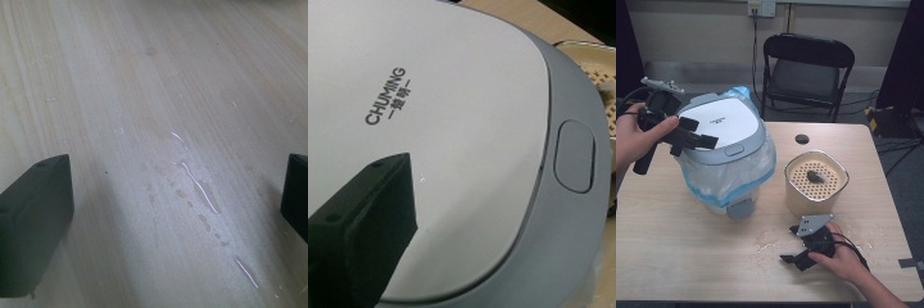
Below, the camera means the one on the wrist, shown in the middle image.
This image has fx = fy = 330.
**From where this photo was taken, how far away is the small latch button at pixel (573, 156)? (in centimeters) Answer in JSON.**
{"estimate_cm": 15.6}

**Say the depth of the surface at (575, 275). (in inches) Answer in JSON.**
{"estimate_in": 5.2}

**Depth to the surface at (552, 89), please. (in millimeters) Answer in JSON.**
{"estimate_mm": 177}

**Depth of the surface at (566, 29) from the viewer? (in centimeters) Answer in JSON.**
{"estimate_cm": 60.3}

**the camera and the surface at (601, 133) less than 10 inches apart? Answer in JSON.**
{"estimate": true}

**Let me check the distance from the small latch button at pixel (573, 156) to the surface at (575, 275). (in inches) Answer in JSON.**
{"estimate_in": 2.2}

